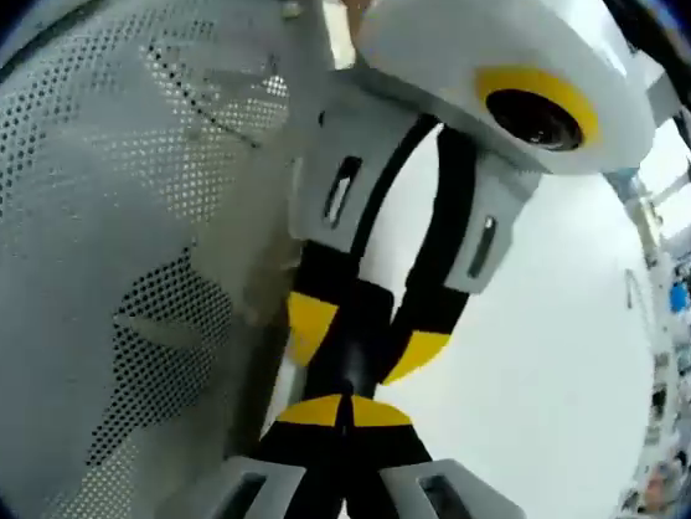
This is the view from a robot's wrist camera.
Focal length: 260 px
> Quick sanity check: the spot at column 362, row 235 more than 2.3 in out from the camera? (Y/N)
Y
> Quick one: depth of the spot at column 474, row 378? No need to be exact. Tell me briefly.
Somewhere near 6 in.
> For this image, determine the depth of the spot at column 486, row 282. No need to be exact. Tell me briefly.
Approximately 4 in.
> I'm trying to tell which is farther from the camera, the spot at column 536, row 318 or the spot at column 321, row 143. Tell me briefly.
The spot at column 536, row 318 is further away.
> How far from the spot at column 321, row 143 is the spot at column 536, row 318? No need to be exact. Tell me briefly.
Somewhere around 9 in.
